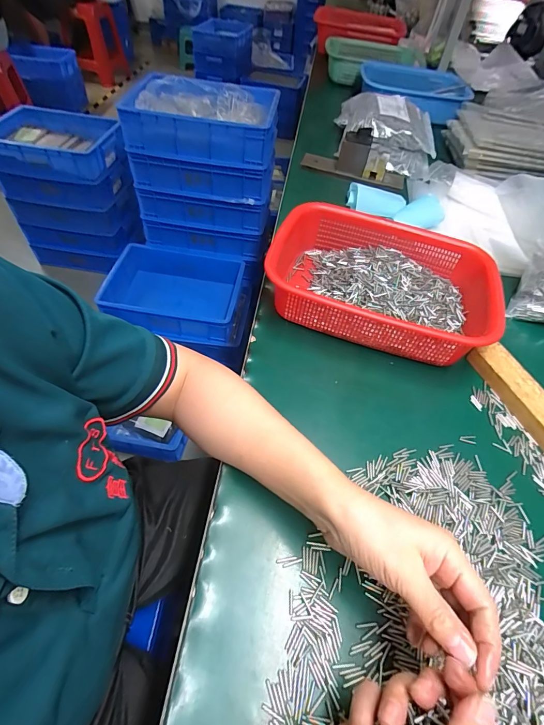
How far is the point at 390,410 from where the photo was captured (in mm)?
413

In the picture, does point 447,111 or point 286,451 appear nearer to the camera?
point 286,451

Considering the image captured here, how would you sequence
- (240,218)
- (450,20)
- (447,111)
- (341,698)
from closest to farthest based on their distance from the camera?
(341,698) < (447,111) < (240,218) < (450,20)

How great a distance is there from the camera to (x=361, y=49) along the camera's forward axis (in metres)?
1.118

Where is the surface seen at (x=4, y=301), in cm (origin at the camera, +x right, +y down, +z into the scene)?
(-16.1, -3.7, 21.9)

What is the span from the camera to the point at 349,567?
31.3 cm

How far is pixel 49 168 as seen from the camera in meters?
1.229

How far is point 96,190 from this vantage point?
4.246 feet

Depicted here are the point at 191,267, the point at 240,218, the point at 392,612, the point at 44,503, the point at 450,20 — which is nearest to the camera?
the point at 44,503

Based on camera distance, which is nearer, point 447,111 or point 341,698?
point 341,698

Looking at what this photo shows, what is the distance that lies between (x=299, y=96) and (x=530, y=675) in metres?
2.701

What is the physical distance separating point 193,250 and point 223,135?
382 millimetres

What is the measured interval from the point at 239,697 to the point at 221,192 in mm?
1111

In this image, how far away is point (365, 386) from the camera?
0.432m

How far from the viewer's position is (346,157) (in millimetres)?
739

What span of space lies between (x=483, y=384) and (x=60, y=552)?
467mm

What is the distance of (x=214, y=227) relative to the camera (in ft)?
3.816

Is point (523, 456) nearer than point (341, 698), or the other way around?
point (341, 698)

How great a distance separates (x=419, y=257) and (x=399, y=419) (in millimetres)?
268

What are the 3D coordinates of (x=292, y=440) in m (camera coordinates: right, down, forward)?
(0.017, 0.065, 0.303)

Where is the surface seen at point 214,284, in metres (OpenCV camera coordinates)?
(-0.206, -0.280, 1.300)

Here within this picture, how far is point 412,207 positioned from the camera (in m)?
0.659

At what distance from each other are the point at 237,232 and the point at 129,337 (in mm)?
945
